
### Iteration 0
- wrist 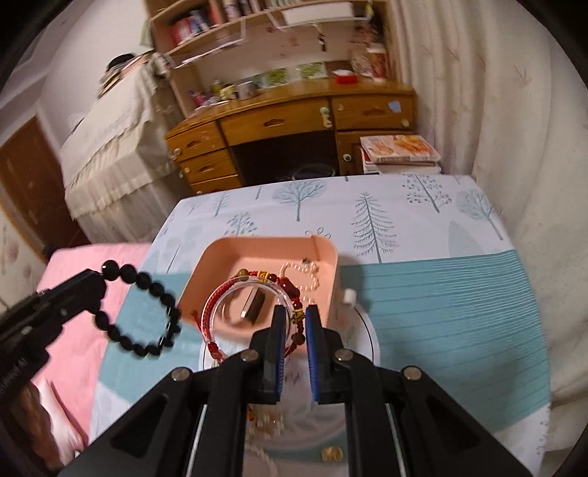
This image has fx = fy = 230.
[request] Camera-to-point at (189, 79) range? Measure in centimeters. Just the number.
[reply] 96.2
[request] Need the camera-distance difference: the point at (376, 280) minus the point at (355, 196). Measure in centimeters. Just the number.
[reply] -10.5
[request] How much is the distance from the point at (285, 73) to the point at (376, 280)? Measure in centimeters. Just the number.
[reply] 137.5

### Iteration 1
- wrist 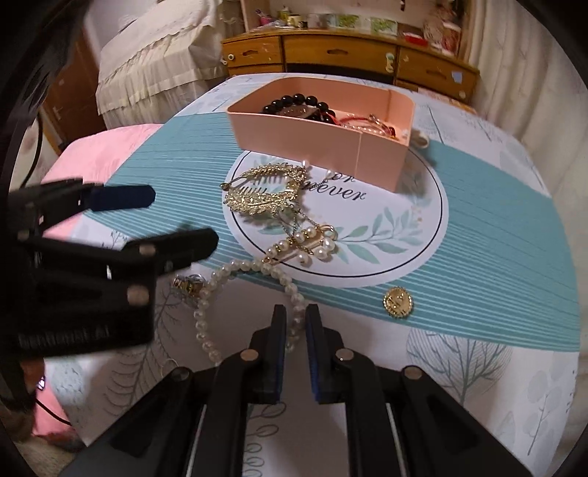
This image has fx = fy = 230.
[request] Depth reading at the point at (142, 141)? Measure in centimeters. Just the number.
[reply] 53.7
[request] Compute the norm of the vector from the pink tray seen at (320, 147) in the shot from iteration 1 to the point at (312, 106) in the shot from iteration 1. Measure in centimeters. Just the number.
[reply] 9.7
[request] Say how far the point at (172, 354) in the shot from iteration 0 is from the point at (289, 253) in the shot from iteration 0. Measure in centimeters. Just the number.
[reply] 21.3
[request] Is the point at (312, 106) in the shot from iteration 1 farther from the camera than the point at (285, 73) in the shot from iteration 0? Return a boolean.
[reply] False
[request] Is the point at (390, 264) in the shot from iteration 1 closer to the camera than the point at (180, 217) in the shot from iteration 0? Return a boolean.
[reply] True
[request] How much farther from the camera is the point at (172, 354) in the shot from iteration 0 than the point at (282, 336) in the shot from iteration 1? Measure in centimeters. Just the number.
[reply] 15.2
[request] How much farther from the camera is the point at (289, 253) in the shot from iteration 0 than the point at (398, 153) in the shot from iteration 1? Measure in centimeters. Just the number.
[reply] 14.9
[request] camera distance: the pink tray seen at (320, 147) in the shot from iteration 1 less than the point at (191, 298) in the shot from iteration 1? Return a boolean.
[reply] False
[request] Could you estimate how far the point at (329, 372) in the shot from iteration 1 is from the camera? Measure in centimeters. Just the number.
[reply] 7.3
